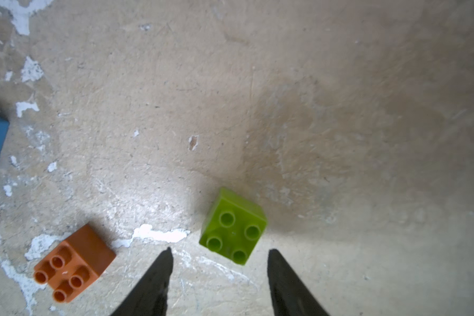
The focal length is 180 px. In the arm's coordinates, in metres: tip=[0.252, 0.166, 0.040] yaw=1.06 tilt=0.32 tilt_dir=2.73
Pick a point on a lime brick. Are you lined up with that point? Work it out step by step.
Lime brick: pixel (233, 227)
Going straight down, the gripper lands at: (220, 227)
Error right in the image ≈ 0.008 m
Error up in the image ≈ 0.019 m
Image right, in the arm's axes = (cos(yaw), sin(yaw)) = (cos(1.06), sin(1.06)) = (0.489, 0.872)
Image up, in the arm's axes = (-sin(yaw), cos(yaw)) = (-0.872, 0.489)
Move = error right · image right + error up · image up = 0.008 · (0.489, 0.872) + 0.019 · (-0.872, 0.489) = (-0.013, 0.016) m
New position = tip + move = (0.252, 0.166) + (-0.013, 0.016) = (0.239, 0.182) m
Length of the move = √((-0.013)² + 0.016²) = 0.021 m
Lined up (within 0.02 m)? 0.021 ≥ 0.02, so no
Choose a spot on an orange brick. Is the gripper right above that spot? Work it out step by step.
Orange brick: pixel (75, 264)
Going straight down, the gripper lands at: (220, 227)
Error right in the image ≈ -0.093 m
Error up in the image ≈ -0.016 m
Image right, in the arm's axes = (cos(yaw), sin(yaw)) = (cos(1.06), sin(1.06)) = (0.489, 0.872)
Image up, in the arm's axes = (-sin(yaw), cos(yaw)) = (-0.872, 0.489)
Move = error right · image right + error up · image up = -0.093 · (0.489, 0.872) + (-0.016) · (-0.872, 0.489) = (-0.032, -0.089) m
New position = tip + move = (0.252, 0.166) + (-0.032, -0.089) = (0.220, 0.077) m
Length of the move = √((-0.032)² + (-0.089)²) = 0.095 m
Lined up (within 0.02 m)? 0.095 ≥ 0.02, so no
